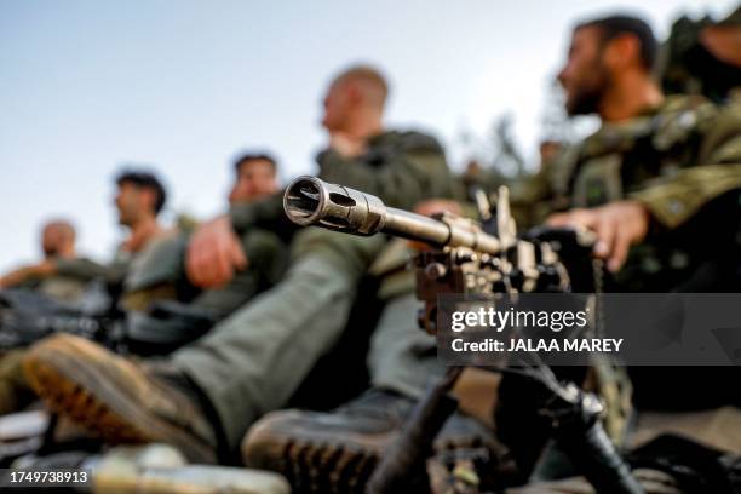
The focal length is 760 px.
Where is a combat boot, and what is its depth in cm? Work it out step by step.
Pixel: (120, 395)
Opposite edges: (26, 356), (214, 436)
Size in the image = sqrt((214 - 26)^2 + (436 - 356)^2) = 204 px
Real size ≈ 26.4 cm
Depth = focal length * real size / size in the image = 760 * 26.4 / 204 = 98.4 cm
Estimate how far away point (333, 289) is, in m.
1.240
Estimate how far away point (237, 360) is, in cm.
109.2
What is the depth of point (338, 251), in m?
1.310
